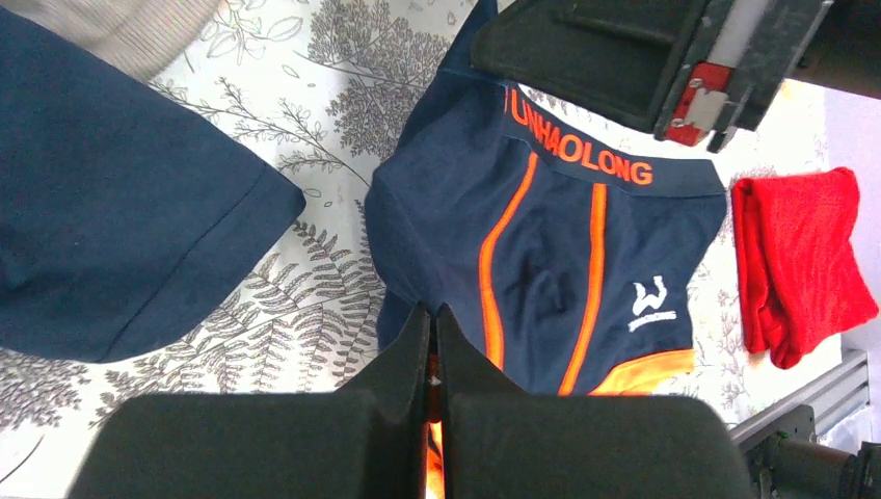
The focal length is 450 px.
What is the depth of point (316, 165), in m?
0.221
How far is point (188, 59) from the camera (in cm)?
19.2
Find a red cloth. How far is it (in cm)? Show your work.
Pixel: (805, 298)
Edge pixels: (793, 176), (814, 347)
Size in the image = sqrt((814 - 793)**2 + (347 - 176)**2) = 172 px
Physical size ~ 18.2 cm
Depth = focal length * physical size / size in the image = 450 * 18.2 / 172 = 47.6 cm
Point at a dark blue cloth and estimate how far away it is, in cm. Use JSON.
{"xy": [148, 210], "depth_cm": 16.6}
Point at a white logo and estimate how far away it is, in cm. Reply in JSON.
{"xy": [646, 300], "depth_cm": 32.2}
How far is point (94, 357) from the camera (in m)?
0.163
